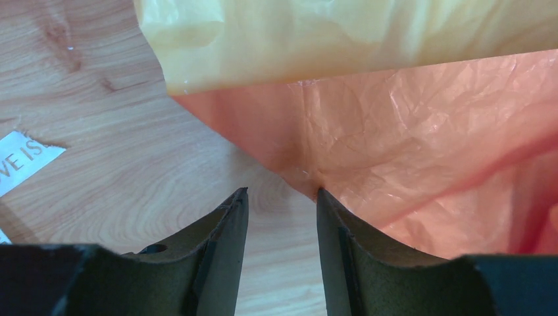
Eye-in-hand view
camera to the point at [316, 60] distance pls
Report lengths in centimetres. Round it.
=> Depth: 16 centimetres.
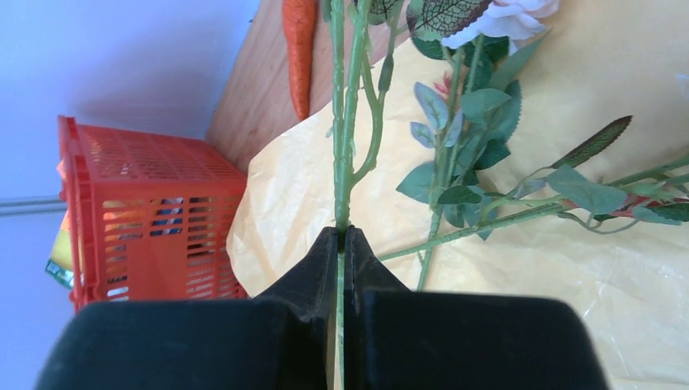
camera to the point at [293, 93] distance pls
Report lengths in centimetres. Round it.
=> Depth: 41 centimetres.
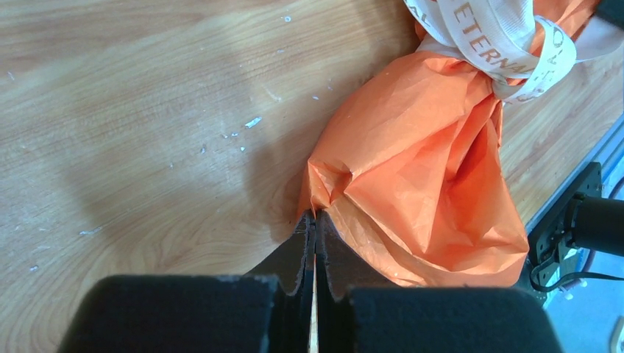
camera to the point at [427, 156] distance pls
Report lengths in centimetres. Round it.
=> Depth: 16 centimetres.
